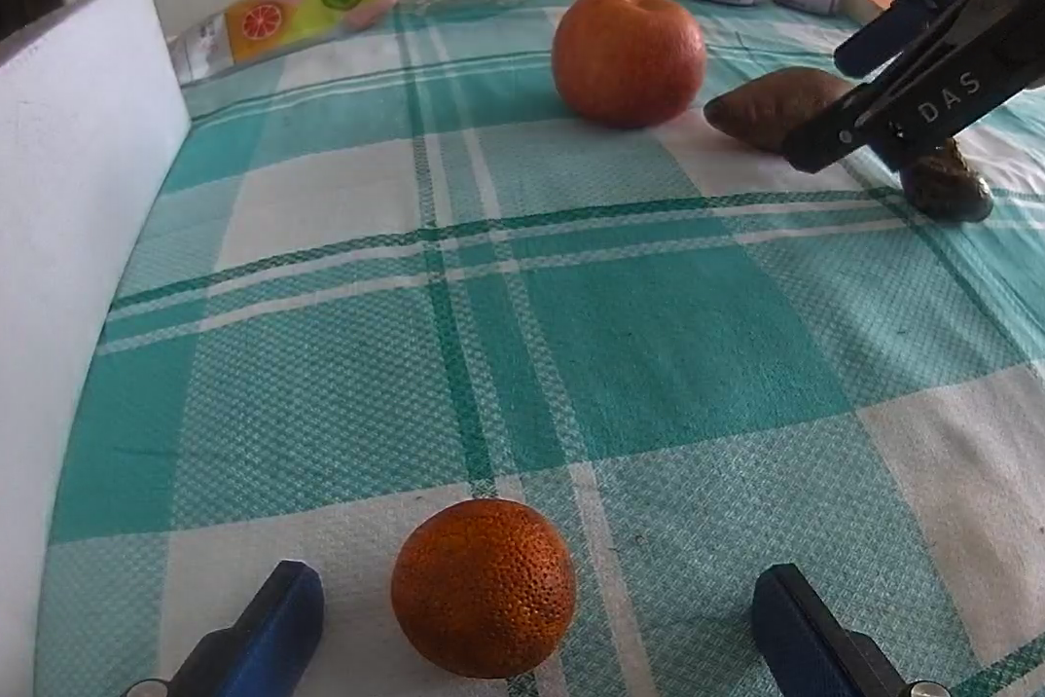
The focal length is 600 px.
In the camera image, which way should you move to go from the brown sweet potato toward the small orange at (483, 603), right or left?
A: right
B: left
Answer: B
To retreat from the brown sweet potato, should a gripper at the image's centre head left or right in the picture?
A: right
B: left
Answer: B
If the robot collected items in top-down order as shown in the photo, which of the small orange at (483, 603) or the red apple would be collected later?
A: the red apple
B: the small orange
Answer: B
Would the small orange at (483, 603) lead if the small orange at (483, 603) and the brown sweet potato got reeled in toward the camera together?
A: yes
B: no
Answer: A
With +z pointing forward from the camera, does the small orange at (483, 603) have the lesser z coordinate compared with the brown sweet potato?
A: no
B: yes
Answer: B
